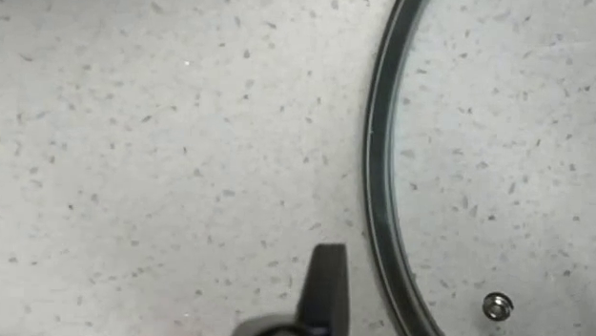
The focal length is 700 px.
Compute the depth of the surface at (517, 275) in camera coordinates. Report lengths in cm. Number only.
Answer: 24.9
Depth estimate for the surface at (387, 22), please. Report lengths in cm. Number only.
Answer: 23.4
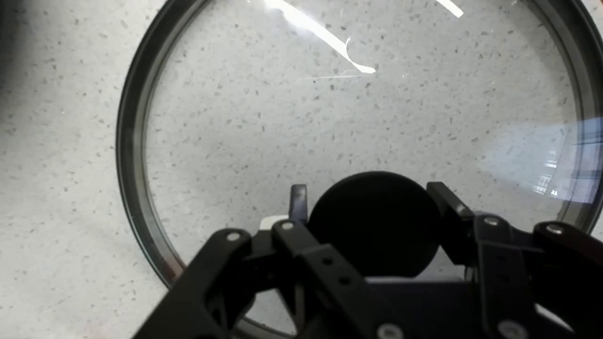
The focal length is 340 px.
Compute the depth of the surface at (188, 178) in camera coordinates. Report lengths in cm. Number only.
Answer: 21.4
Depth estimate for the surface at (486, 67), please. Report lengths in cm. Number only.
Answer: 18.8
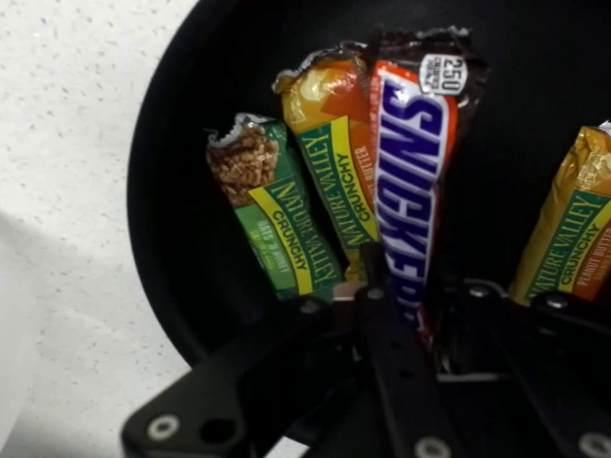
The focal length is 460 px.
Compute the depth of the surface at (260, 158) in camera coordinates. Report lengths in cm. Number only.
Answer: 22.0
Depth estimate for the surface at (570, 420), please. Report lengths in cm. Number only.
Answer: 7.4
